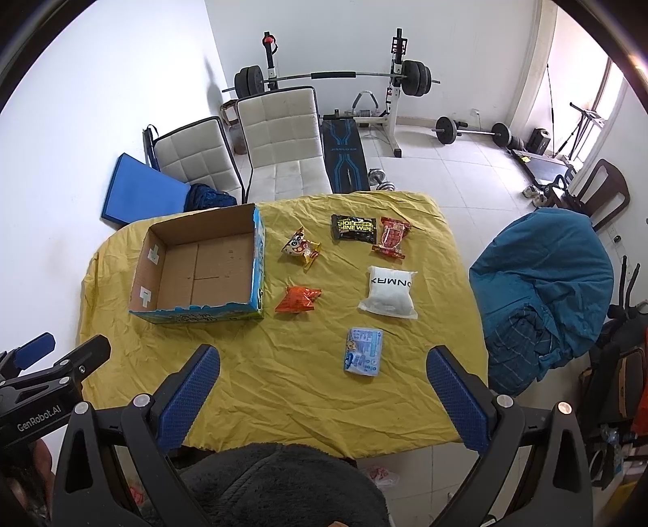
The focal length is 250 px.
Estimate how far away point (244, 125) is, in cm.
102.1
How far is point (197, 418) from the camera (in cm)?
43.9
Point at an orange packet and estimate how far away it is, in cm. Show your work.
Location: (297, 300)
Edges: (297, 313), (298, 286)
Size in the image = sqrt((298 - 297)**2 + (313 - 286)**2) = 27 px
Real size ~ 5.8 cm
Depth = focal length * real size / size in the image = 250 * 5.8 / 27 = 53.7 cm
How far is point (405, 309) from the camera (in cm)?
49.3
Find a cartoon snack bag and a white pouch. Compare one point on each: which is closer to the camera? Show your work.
Cartoon snack bag: at (301, 247), depth ~ 58.3 cm
White pouch: at (389, 294), depth ~ 50.2 cm
Compare the depths: 50.2 < 58.3
Answer: white pouch
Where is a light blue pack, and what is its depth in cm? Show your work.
Location: (363, 352)
Edges: (360, 375), (365, 328)
Size in the image = sqrt((365 - 360)**2 + (375 - 328)**2) = 47 px
Real size ~ 9.4 cm
Depth = focal length * real size / size in the image = 250 * 9.4 / 47 = 50.0 cm
